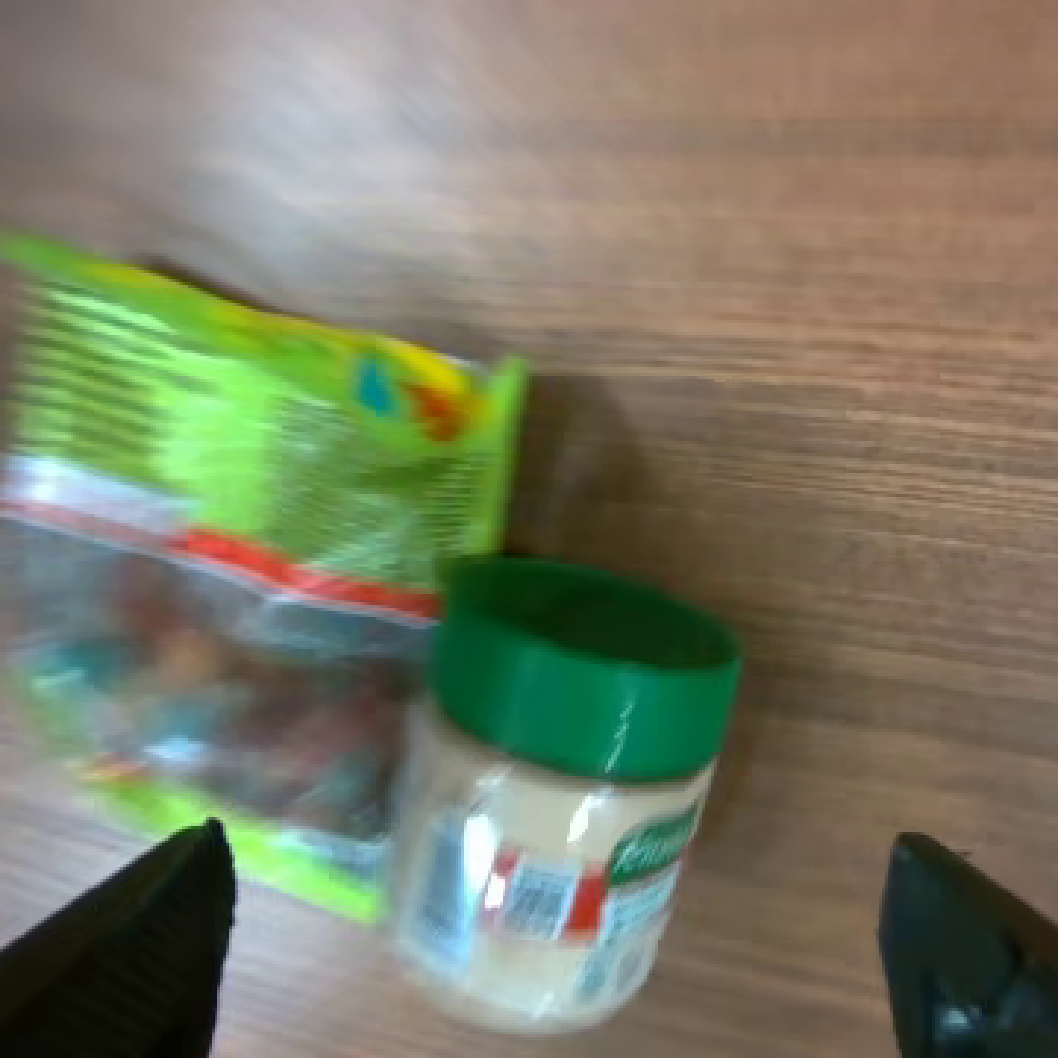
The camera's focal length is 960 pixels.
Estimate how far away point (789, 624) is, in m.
0.231
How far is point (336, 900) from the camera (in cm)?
25.8
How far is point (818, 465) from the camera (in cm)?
22.3
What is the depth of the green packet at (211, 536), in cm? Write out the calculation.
Actual size ≈ 14.1 cm
Edge pixels: (138, 823), (268, 313)
Apparent size = √((268 − 138)² + (823 − 313)²) = 526 px
Distance from the camera = focal length × actual size ÷ apparent size = 960 × 14.1 ÷ 526 = 25.7 cm
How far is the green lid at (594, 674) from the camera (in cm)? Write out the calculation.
Actual size ≈ 6.0 cm
Edge pixels: (435, 635), (726, 708)
Apparent size = √((726 − 435)² + (708 − 635)²) = 300 px
Distance from the camera = focal length × actual size ÷ apparent size = 960 × 6.0 ÷ 300 = 19.2 cm
